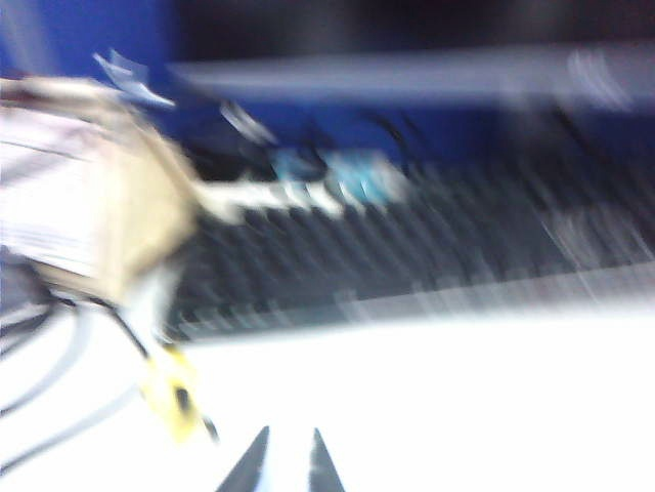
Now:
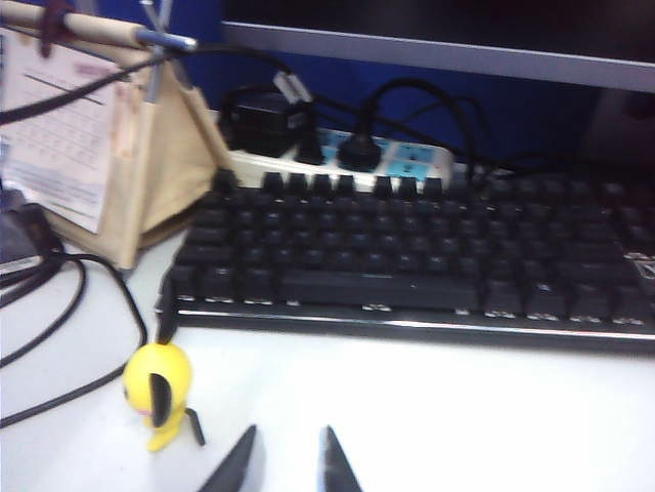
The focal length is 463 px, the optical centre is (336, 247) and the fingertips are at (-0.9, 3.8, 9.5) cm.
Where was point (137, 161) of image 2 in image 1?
[115, 205]
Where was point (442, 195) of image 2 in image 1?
[389, 199]
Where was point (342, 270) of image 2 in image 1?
[320, 281]
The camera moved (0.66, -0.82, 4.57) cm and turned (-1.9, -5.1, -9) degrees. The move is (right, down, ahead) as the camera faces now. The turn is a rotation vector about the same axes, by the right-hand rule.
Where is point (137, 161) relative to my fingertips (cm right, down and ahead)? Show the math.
Same point in image 1: (115, 205)
Lens distortion: small
With the camera's turn undone = (115, 205) rotated by (1.9, 5.1, 9) degrees = (173, 161)
Disparity in x = 173 - 137 = 36 px
Pixels from centre = 173 - 336 = -163 px
Depth = (focal length · move right - pixels from centre · move ahead) / disparity = (463 · 0.66 - (-163) · 4.57) / 36 = (305.58 - (-744.91)) / 36 = 1050.49 / 36 = 29.2 cm
Right of the camera ≈ -12.4 cm
Down from the camera ≈ -5.4 cm
Offset = (right, down, depth) - fingertips = (-12.4, -5.4, 29.2) - (-0.9, 3.8, 9.5) = (-11.5, -9.2, 19.7) cm
Between the fingers? no
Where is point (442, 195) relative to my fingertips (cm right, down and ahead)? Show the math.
Same point in image 1: (389, 199)
Lens distortion: small
With the camera's turn undone = (389, 199) rotated by (1.9, 5.1, 9) degrees = (440, 195)
Disparity in x = 440 - 442 = -2 px, too small to triangulate
Depth ≈ 33.8 cm
Right of the camera = (x - centre x) · depth / focal length = (442 - 336) · 33.8 / 463 = 7.7 cm
Down from the camera = (y - centre y) · depth / focal length = (195 - 247) · 33.8 / 463 = -3.8 cm
Offset = (right, down, depth) - fingertips = (7.7, -3.8, 33.8) - (-0.9, 3.8, 9.5) = (8.6, -7.6, 24.3) cm
Between the fingers? no
